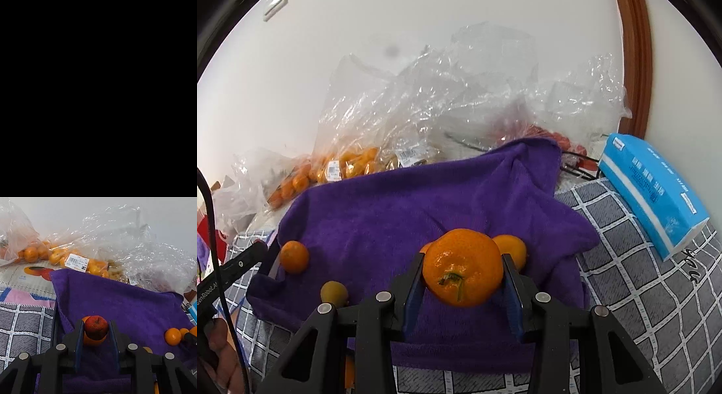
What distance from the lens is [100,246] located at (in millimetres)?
305

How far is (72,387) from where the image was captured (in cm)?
8.8

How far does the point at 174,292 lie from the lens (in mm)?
349

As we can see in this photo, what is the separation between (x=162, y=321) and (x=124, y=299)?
11.1 centimetres

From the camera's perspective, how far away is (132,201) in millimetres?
284

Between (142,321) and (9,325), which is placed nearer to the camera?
(9,325)

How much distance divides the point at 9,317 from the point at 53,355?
0.416ft

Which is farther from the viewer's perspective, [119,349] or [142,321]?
[142,321]

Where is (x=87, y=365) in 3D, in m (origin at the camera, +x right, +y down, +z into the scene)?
(-0.013, 0.088, 0.137)

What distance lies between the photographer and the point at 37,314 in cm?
16.6

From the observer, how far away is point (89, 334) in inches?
4.39

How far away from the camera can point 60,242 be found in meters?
0.288

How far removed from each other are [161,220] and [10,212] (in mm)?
441

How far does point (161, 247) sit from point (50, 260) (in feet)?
0.969

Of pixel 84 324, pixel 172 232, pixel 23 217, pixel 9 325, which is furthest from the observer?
pixel 172 232

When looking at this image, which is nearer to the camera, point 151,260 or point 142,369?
point 142,369

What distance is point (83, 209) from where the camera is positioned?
11.26 inches

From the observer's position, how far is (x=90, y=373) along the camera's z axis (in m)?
0.130

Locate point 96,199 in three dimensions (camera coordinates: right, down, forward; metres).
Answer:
(-0.005, -0.272, 0.271)

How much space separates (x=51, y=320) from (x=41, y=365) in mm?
113

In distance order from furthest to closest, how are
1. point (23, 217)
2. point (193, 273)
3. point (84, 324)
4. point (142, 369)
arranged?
point (193, 273) → point (23, 217) → point (84, 324) → point (142, 369)

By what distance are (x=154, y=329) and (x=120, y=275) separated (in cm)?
16.3

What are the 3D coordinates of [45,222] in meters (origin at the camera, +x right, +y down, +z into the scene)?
(-0.152, -0.209, 0.287)
